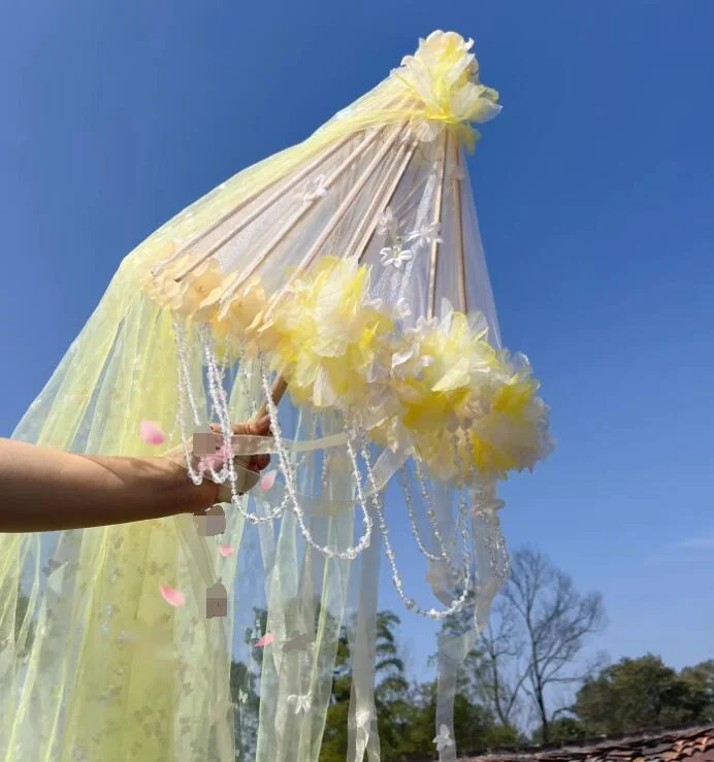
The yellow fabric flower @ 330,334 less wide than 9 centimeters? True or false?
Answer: False.
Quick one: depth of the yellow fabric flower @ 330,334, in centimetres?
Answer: 104.0 centimeters.
